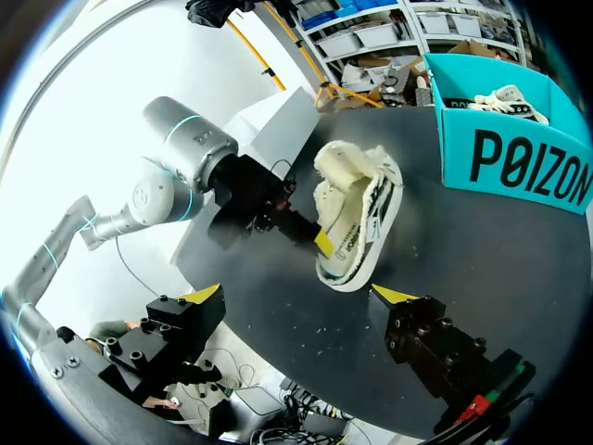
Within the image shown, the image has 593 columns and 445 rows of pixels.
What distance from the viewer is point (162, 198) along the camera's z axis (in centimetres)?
24.2

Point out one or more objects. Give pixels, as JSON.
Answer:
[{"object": "shoe", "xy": [357, 213]}]

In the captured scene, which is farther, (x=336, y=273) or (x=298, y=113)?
(x=298, y=113)

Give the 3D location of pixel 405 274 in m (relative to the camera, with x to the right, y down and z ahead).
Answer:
(0.156, 0.078, 0.245)

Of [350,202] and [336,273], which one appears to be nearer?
[336,273]

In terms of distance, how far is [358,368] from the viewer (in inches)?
8.07

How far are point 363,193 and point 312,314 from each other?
0.209 m

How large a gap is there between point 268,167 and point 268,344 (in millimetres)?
405

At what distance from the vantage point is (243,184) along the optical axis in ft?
0.745

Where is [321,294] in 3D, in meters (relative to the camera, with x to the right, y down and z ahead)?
(0.038, 0.120, 0.301)

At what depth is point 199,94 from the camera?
1.274 meters

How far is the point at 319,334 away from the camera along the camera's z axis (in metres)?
0.264

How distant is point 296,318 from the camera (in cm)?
29.9

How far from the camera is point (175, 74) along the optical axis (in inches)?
41.24

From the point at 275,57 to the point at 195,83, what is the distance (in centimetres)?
102.2

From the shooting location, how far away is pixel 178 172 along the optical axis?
232mm

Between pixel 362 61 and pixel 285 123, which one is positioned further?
pixel 362 61

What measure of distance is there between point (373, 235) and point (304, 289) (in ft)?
0.491
